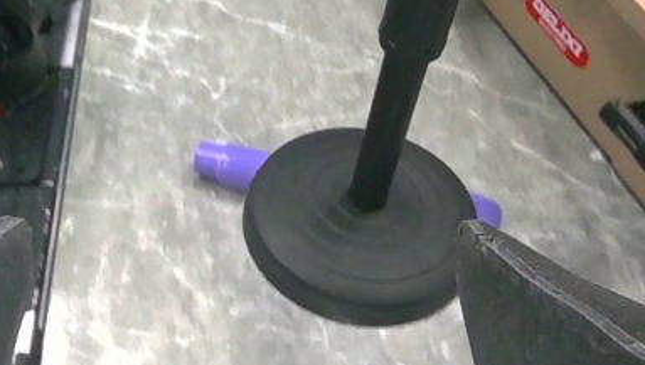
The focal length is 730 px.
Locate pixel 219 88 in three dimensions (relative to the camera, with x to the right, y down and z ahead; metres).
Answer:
(-0.090, -0.082, 0.624)

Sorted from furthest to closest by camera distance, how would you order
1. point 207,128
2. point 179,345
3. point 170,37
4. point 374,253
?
1. point 170,37
2. point 207,128
3. point 179,345
4. point 374,253

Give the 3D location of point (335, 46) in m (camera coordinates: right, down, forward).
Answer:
(0.011, -0.123, 0.655)

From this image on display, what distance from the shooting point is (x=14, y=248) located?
13.7cm

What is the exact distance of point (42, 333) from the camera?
51.3cm

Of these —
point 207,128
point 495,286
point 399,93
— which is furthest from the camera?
point 207,128

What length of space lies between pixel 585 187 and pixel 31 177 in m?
0.44

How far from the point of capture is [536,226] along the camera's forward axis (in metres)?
0.58

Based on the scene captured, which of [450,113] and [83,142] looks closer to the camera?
[83,142]

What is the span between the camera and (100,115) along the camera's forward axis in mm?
603

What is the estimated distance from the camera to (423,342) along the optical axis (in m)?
0.53

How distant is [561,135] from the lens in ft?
2.05

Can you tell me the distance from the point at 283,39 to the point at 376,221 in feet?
1.18

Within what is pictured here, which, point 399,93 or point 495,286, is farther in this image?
point 399,93

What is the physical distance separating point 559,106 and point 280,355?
12.67 inches

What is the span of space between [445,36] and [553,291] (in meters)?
0.18

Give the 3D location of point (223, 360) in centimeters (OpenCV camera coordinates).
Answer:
(-7.1, 12.4, 51.5)

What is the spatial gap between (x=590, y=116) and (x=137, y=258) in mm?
379

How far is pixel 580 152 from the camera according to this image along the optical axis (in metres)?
0.62

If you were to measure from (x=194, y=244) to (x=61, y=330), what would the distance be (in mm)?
113

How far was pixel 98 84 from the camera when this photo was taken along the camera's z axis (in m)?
0.62

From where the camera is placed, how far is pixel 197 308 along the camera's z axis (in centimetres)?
53.1

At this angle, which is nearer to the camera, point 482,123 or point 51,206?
point 51,206
